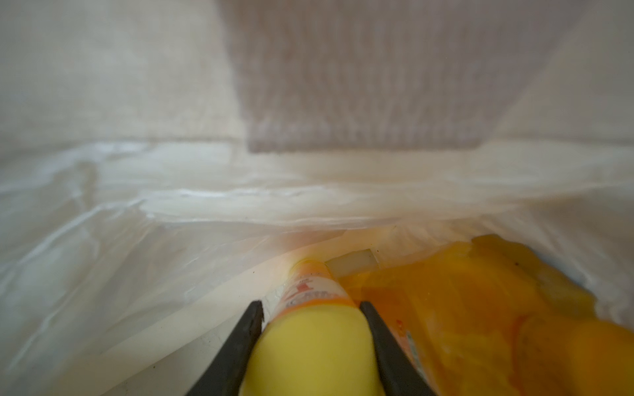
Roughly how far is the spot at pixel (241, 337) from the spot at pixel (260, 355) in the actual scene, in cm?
0.9 cm

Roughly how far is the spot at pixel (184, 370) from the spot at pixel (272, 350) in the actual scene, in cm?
22.6 cm

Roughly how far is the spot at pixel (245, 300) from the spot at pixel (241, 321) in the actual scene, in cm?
15.5 cm

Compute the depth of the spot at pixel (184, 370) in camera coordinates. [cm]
22.0 cm

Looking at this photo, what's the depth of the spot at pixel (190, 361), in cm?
22.2 cm

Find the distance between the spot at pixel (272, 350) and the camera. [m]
0.066 m

